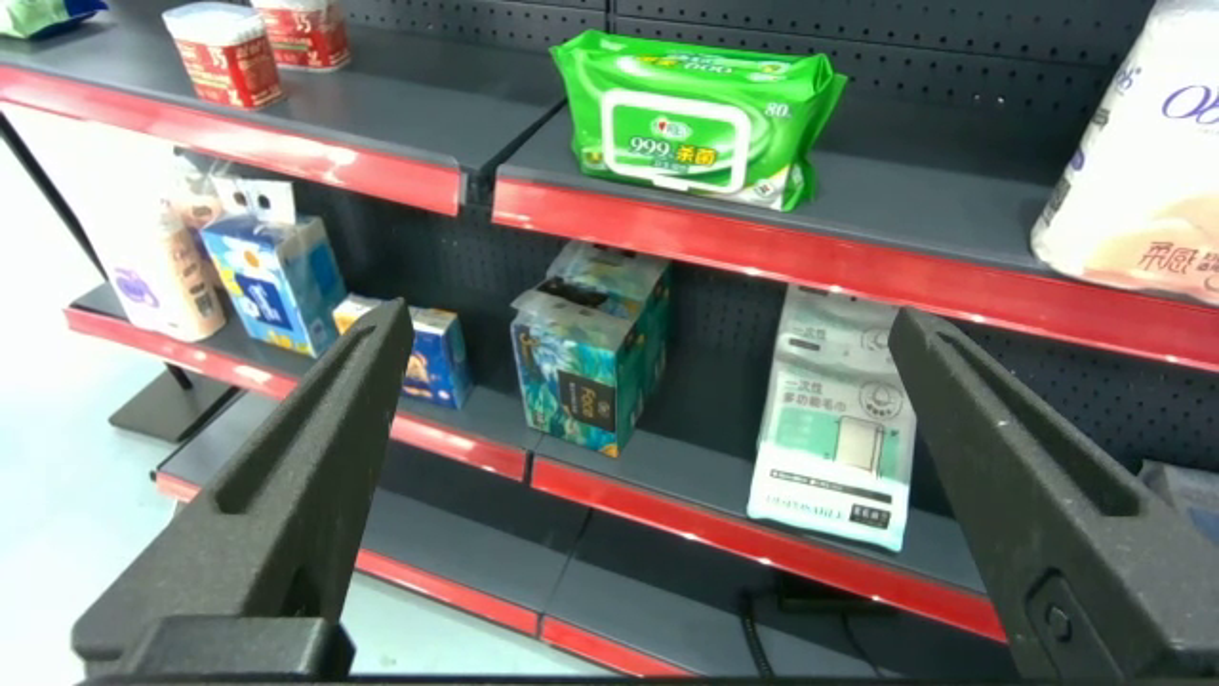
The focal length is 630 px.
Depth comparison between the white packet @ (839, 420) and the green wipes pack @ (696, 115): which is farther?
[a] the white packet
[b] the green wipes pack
a
